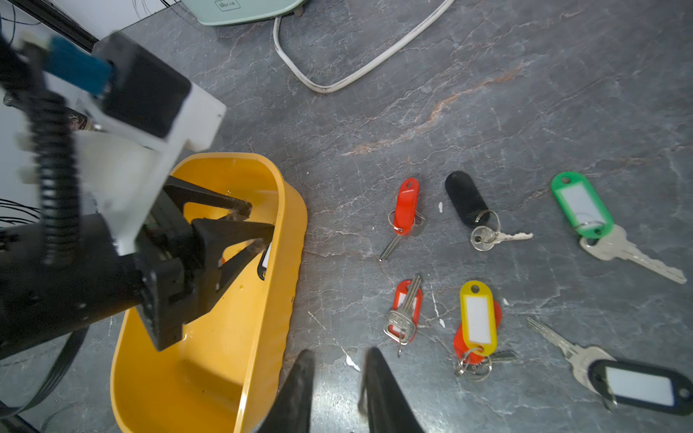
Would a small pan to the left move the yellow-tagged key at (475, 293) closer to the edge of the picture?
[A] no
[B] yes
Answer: B
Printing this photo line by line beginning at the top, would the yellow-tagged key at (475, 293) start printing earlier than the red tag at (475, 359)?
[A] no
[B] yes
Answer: B
